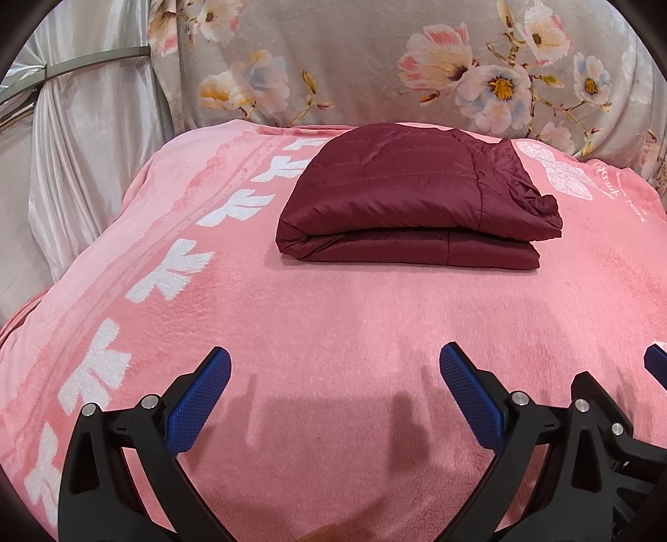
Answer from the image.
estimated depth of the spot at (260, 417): 13 cm
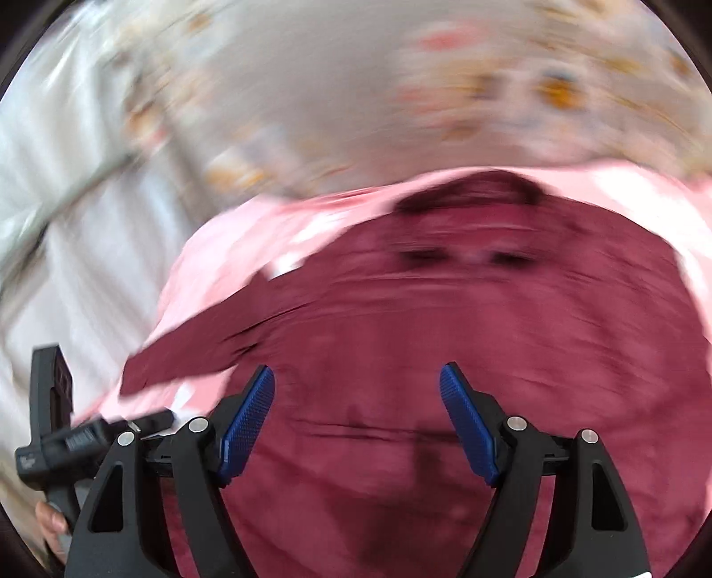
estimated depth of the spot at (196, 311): 49 cm
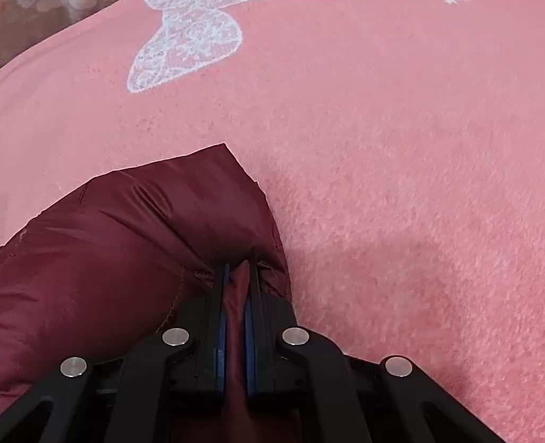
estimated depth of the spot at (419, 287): 11 cm
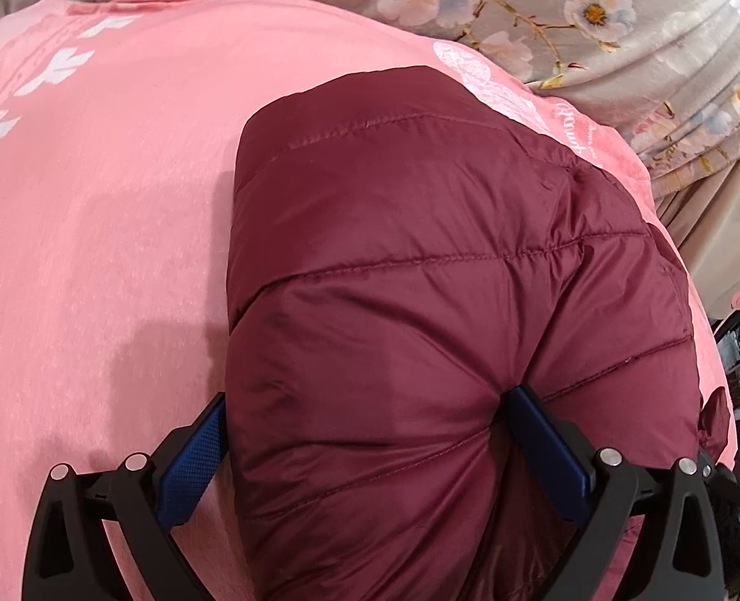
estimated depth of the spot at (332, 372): 8 cm
